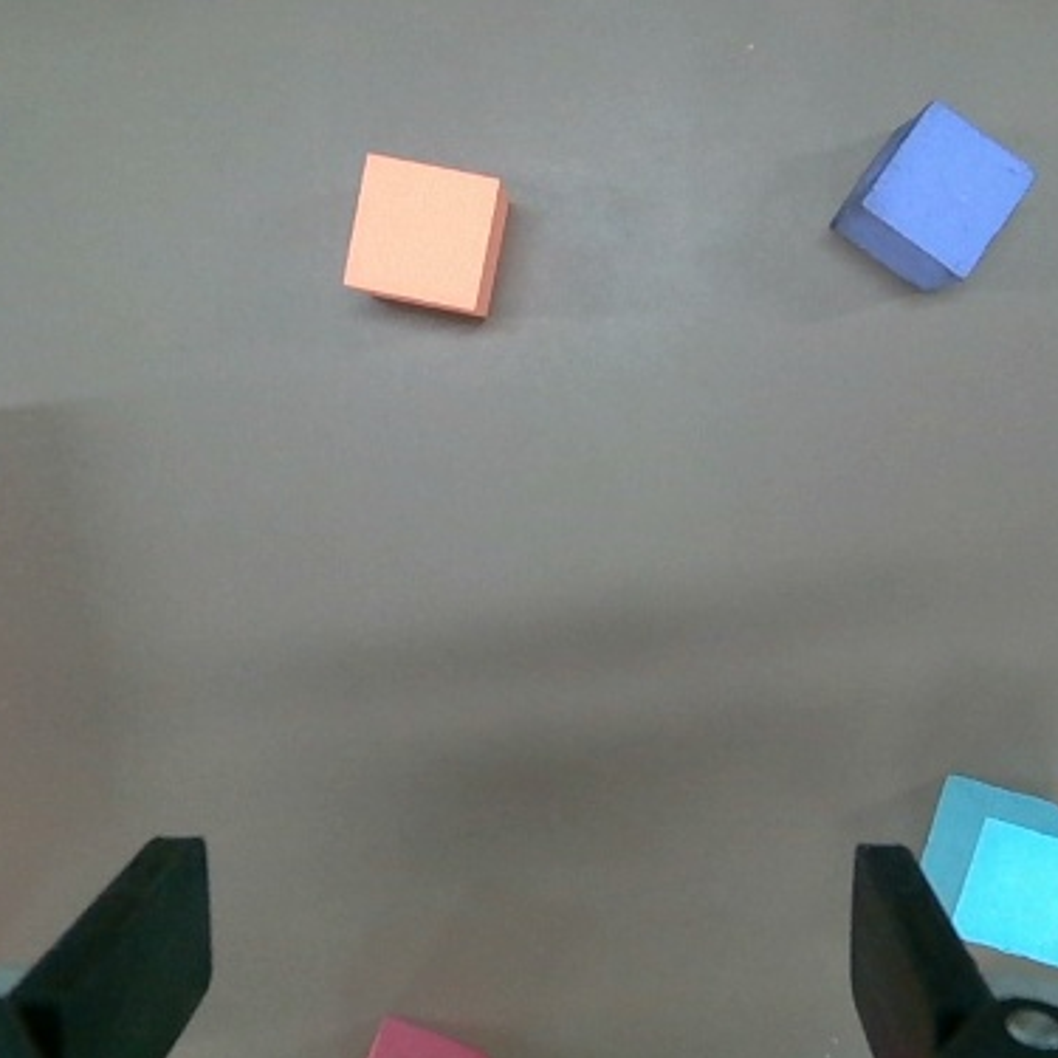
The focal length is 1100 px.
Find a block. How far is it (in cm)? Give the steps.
Location: (943, 187)
Edge pixels: (885, 267), (980, 133)
Size in the image = √((980 − 885)² + (267 − 133)²) = 164 px
Real size ≈ 7.4 cm
Distance from the camera = focal length × real size / size in the image = 1100 × 7.4 / 164 = 49.6 cm
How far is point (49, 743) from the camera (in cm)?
55.2
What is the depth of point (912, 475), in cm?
55.5
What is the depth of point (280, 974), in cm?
56.3
